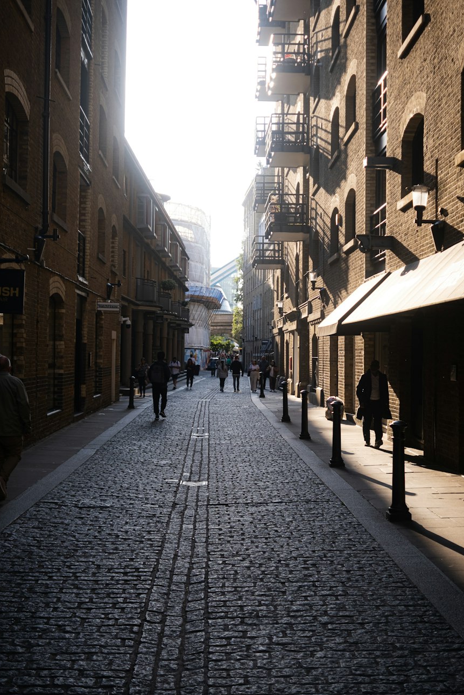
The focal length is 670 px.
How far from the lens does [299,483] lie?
8.76 metres

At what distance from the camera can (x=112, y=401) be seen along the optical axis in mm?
22218

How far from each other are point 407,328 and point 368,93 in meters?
6.24

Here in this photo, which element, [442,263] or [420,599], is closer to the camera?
[420,599]

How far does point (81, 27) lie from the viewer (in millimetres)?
16086

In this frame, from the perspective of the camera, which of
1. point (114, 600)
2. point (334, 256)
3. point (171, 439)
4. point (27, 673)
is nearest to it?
point (27, 673)

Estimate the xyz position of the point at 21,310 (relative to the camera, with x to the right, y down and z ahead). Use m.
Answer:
(-2.69, -0.47, 8.58)

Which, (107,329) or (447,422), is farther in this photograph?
(107,329)

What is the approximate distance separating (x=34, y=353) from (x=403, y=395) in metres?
6.56

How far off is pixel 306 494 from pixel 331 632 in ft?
13.2

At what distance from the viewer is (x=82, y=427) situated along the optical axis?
15.1 meters

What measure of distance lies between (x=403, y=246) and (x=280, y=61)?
16.1 meters

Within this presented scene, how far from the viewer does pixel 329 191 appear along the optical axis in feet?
65.8

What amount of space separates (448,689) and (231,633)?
4.20 ft

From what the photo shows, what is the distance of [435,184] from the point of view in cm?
1000

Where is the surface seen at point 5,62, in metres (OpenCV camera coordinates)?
(-3.33, -4.20, 9.86)

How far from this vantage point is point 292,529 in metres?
6.43

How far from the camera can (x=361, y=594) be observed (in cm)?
469

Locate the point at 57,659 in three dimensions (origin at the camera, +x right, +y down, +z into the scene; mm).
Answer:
(-941, 1690, 3652)

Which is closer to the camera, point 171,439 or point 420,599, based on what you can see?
point 420,599

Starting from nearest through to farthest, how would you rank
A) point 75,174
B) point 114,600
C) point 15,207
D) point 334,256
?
point 114,600 → point 15,207 → point 75,174 → point 334,256

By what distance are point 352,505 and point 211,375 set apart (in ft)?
176

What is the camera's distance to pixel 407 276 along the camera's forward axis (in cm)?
1036
